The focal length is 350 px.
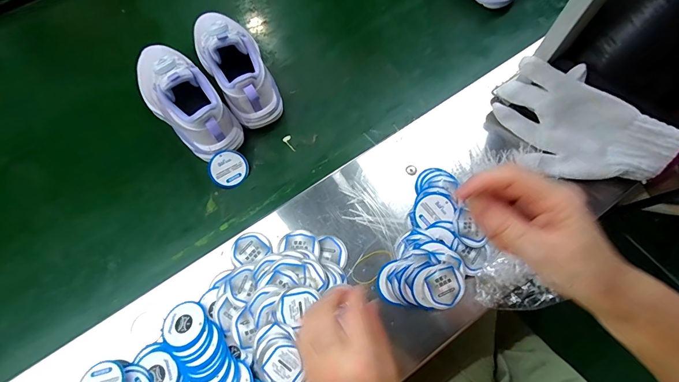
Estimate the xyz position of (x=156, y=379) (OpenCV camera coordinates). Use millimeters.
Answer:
(-188, 194, 365)

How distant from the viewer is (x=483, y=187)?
25.0cm

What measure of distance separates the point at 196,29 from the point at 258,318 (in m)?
0.421

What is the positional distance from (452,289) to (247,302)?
0.224 meters

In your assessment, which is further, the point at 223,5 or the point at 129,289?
the point at 223,5

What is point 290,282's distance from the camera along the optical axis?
389 mm

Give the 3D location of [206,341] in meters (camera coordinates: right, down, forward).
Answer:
(-0.139, 0.158, 0.370)

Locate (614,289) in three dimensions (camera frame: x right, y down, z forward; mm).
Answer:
(187, 67, 240)

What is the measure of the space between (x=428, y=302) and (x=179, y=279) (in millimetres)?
284

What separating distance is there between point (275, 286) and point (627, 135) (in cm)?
43.7

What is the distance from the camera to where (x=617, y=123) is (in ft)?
1.349

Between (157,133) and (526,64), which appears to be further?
(157,133)

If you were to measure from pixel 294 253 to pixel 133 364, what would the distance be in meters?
0.198

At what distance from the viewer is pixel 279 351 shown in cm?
36.3

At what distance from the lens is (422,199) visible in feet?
1.360

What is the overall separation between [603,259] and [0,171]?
0.732 m

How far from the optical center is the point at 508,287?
1.252 ft

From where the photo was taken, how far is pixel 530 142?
46.3cm

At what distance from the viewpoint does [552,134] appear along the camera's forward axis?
1.471 ft

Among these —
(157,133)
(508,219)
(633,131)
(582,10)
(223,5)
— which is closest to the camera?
(508,219)

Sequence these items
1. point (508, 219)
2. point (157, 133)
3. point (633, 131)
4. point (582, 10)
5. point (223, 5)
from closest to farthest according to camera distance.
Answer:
point (508, 219) → point (582, 10) → point (633, 131) → point (157, 133) → point (223, 5)

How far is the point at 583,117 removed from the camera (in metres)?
0.426

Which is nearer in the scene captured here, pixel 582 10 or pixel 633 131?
pixel 582 10
